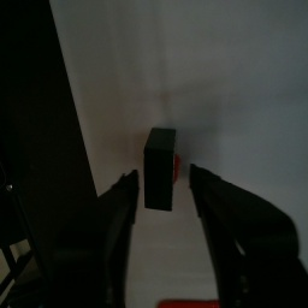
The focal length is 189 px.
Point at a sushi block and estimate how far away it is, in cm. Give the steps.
Position in the image: (160, 171)
Edge pixels: (145, 168), (172, 170)
Size in pixels = sqrt((172 - 145)^2 + (170 - 168)^2) = 27 px
Real size ≈ 2.1 cm
Distance from the camera = focal length * real size / size in pixels = 189 * 2.1 / 27 = 14.7 cm
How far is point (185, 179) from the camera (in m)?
0.181
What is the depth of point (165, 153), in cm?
13.8
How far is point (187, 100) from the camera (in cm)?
15.8
